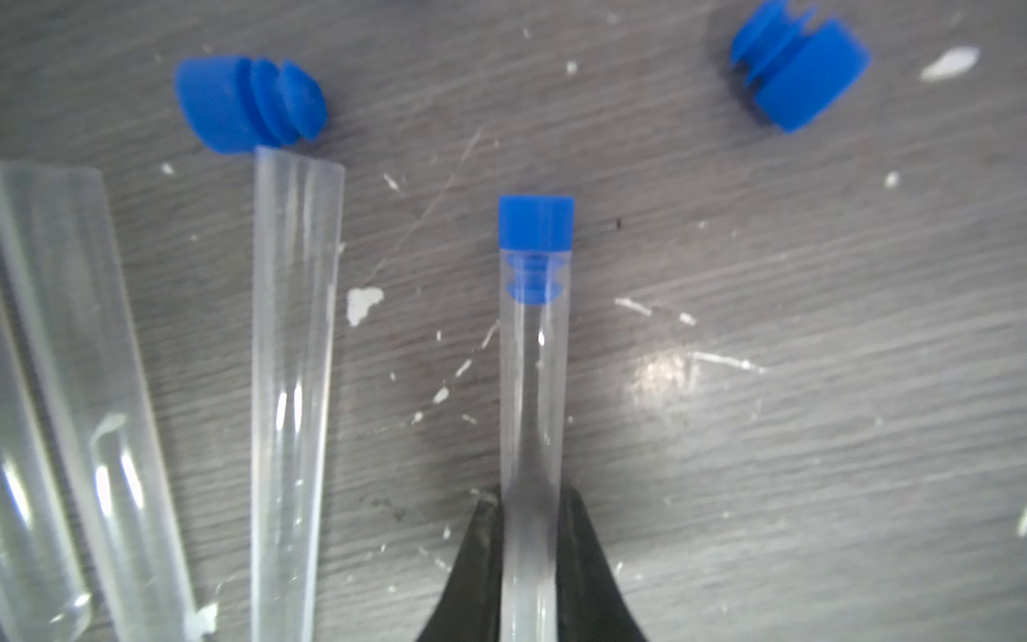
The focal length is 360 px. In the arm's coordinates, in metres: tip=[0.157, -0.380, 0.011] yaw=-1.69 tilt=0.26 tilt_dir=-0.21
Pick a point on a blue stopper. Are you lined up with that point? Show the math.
Blue stopper: pixel (247, 103)
Spot straight below the gripper: (519, 514)
Offset right in the picture ~ -0.051 m
Offset up in the picture ~ 0.091 m
Picture right, in the arm's axes = (cos(yaw), sin(yaw)) = (cos(-1.69), sin(-1.69)) = (-0.119, -0.993)
Picture up, in the arm's axes = (-sin(yaw), cos(yaw)) = (0.993, -0.119)
Move = offset right * picture right + offset up * picture up = -0.051 * (-0.119, -0.993) + 0.091 * (0.993, -0.119) = (0.096, 0.040) m
Goal = tip + move = (0.157, -0.380) + (0.096, 0.040) = (0.253, -0.340) m
Distance to move = sqrt(0.096**2 + 0.040**2) = 0.104 m
Lined up (within 0.02 m)? 0.104 >= 0.02, so no
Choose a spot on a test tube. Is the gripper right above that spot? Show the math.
Test tube: pixel (297, 208)
Spot straight below the gripper: (519, 514)
Offset right in the picture ~ -0.049 m
Offset up in the picture ~ 0.074 m
Picture right, in the arm's axes = (cos(yaw), sin(yaw)) = (cos(-1.69), sin(-1.69)) = (-0.119, -0.993)
Picture up, in the arm's axes = (-sin(yaw), cos(yaw)) = (0.993, -0.119)
Move = offset right * picture right + offset up * picture up = -0.049 * (-0.119, -0.993) + 0.074 * (0.993, -0.119) = (0.079, 0.040) m
Goal = tip + move = (0.157, -0.380) + (0.079, 0.040) = (0.236, -0.340) m
Distance to move = sqrt(0.079**2 + 0.040**2) = 0.089 m
Lined up (within 0.02 m)? 0.089 >= 0.02, so no
